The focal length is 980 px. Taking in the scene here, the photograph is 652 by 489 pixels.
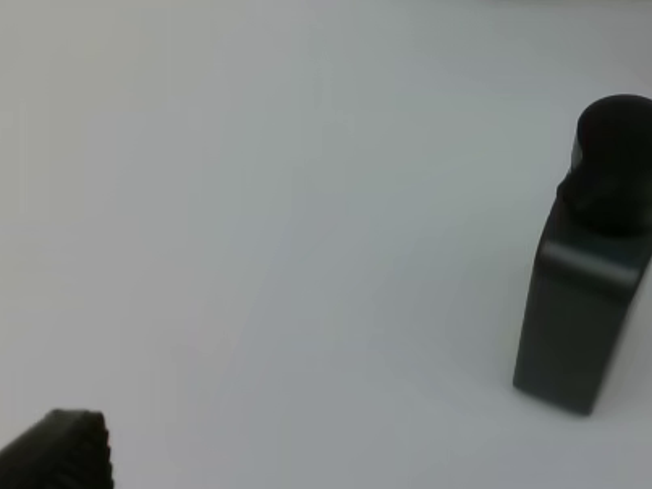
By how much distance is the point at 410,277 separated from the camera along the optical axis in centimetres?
41.5

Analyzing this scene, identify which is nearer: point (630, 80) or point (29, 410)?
point (29, 410)

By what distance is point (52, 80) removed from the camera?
48.4cm

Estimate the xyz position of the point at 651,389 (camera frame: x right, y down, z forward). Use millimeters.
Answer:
(128, 57, 382)

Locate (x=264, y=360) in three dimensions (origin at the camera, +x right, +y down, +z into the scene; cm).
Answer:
(-2.4, 4.6, 40.0)

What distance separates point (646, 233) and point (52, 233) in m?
0.26

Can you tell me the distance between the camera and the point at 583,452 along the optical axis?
1.215 ft

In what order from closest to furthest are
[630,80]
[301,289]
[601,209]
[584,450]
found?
[601,209], [584,450], [301,289], [630,80]

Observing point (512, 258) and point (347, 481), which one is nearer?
point (347, 481)

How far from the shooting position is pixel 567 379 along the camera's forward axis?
1.160 feet

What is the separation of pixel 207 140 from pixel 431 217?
0.11 m

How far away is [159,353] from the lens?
404mm

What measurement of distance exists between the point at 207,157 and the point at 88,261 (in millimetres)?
71

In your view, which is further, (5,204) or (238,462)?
(5,204)

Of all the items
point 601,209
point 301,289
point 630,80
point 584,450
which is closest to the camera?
point 601,209

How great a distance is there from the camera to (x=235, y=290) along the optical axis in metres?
0.42

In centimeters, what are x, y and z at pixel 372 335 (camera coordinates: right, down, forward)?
(1.9, 3.7, 40.2)

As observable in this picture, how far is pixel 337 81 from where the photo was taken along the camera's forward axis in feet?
1.56

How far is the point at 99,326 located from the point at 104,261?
0.100 ft

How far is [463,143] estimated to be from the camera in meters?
0.45

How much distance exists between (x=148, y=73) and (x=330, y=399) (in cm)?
19.4

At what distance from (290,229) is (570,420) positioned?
0.14 m

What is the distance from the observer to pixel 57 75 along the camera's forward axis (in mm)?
486
